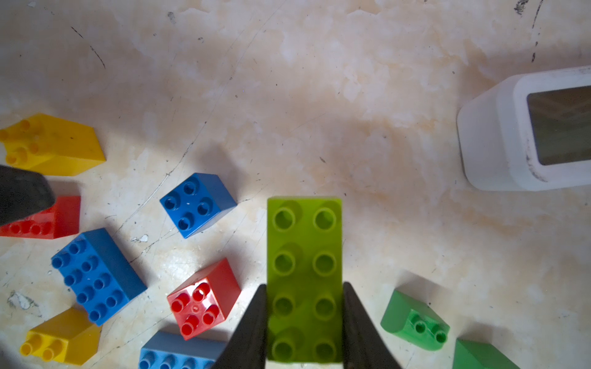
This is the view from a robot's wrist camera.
Along the camera's viewing axis, the blue square seen at <105, 283> is 16.0 cm out.
As for the yellow block seen at <52, 146> and the lime oblong brick seen at <304, 220>, the farther away is the yellow block.
